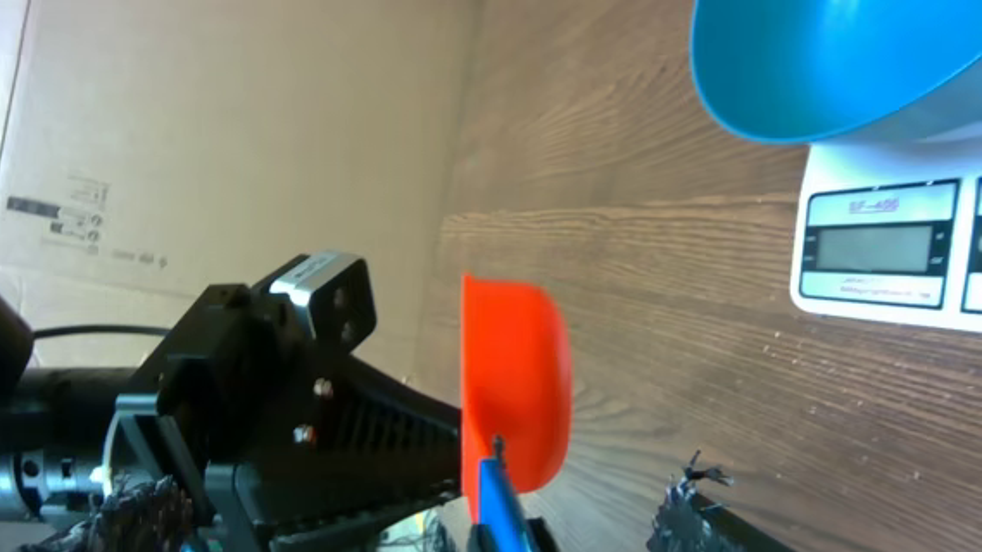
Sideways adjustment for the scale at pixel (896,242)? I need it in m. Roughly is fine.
right 0.22 m
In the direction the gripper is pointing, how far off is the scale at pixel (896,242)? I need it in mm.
about 175 mm
